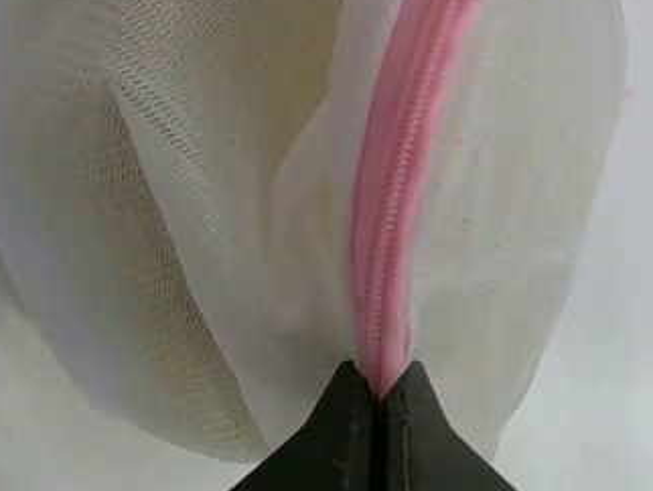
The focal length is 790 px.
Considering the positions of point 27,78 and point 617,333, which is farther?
point 617,333

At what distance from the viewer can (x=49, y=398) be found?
0.651 feet

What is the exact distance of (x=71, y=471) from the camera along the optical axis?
206 millimetres

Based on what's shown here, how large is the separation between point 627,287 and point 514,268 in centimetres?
19.2

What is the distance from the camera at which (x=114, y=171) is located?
0.475 ft

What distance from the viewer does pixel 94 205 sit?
151mm

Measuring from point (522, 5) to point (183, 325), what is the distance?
0.289 feet

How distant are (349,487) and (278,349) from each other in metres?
0.058

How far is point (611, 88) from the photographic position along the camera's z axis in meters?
0.176

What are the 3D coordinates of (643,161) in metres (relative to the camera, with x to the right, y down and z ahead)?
(0.131, -0.035, 0.321)

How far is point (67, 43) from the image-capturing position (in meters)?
0.144

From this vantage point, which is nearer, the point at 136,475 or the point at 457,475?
the point at 457,475

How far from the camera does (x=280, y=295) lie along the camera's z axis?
140 mm

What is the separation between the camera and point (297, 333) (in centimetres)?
13.9

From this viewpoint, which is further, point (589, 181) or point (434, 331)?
point (589, 181)

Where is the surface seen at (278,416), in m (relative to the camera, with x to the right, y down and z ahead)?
(-0.009, 0.032, 0.146)

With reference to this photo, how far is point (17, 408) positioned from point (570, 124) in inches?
5.73
